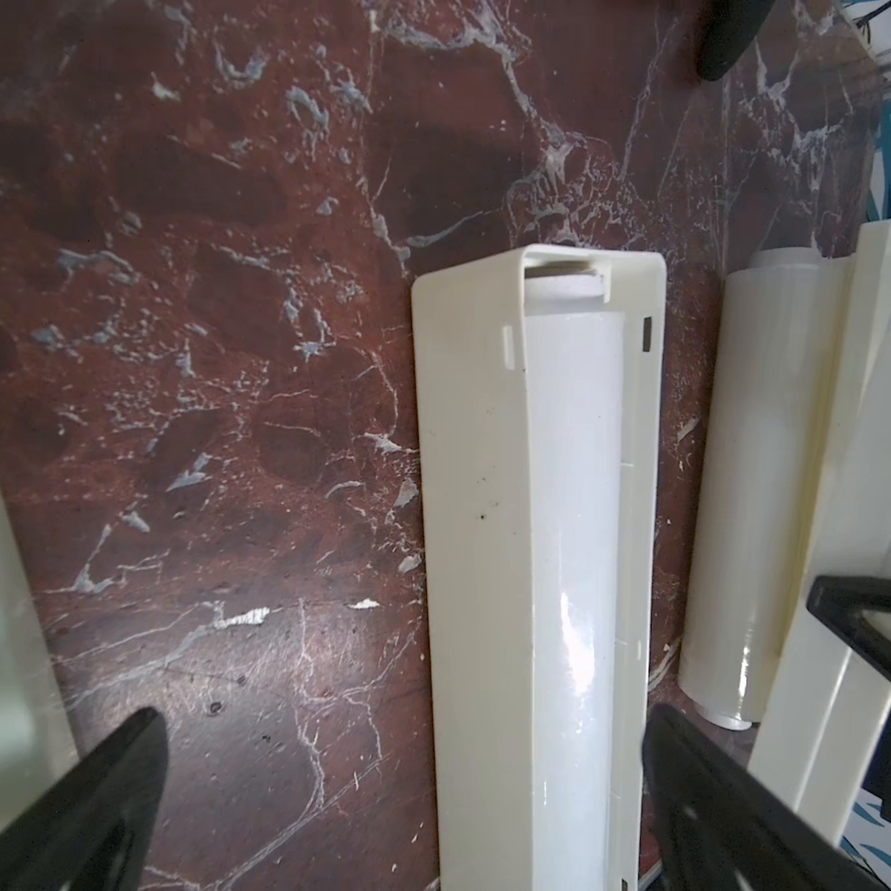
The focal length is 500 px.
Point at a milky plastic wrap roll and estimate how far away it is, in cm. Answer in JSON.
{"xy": [782, 307], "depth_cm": 33.4}
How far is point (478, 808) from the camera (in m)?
0.237
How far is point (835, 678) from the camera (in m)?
0.210
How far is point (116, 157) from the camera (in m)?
0.148
